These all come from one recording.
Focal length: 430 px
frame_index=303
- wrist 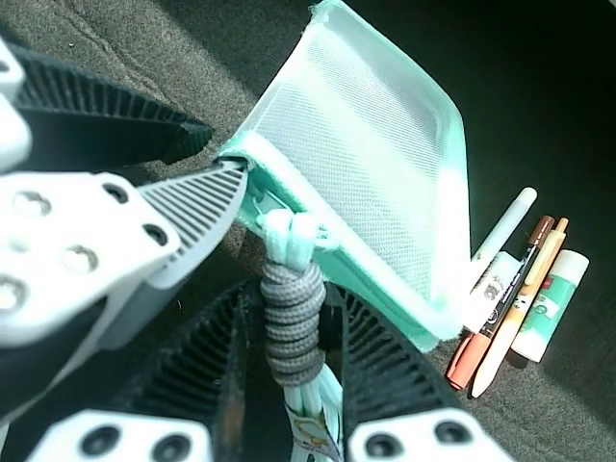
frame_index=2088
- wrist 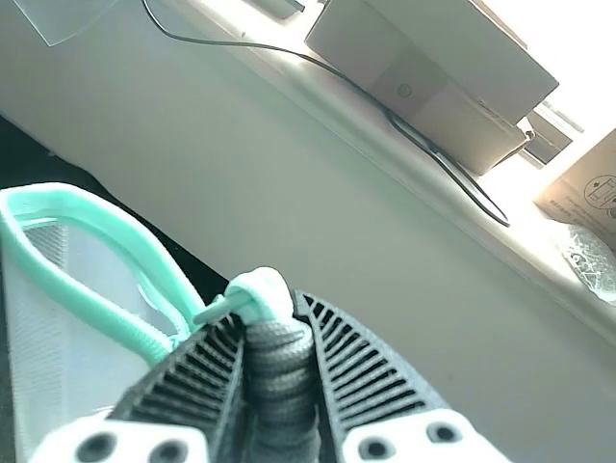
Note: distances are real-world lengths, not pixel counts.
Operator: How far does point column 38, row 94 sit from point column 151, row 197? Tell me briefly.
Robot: approx 15.5 cm
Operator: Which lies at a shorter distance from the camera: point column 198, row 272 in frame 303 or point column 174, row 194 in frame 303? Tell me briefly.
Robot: Point column 174, row 194 in frame 303 is closer.
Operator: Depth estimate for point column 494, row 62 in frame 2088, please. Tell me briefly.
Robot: Looks like 32.2 cm.
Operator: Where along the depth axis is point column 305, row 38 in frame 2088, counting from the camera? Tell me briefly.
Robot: I'd estimate 36.1 cm.
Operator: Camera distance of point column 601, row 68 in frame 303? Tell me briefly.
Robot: Around 33.0 cm.
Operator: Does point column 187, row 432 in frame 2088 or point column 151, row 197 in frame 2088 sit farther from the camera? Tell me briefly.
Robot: point column 151, row 197 in frame 2088
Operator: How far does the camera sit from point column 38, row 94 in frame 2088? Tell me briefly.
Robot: Point column 38, row 94 in frame 2088 sits about 45.0 cm away.
